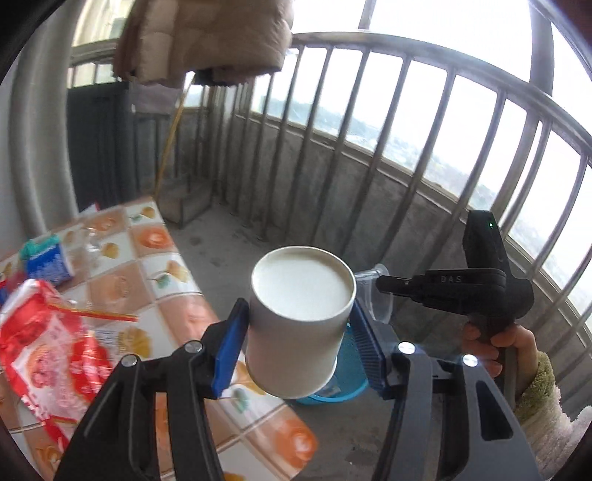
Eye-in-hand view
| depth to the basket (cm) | 55.6 |
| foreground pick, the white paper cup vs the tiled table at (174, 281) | white paper cup |
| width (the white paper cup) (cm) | 4.9 |
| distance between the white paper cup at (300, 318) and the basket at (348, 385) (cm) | 60.5 |
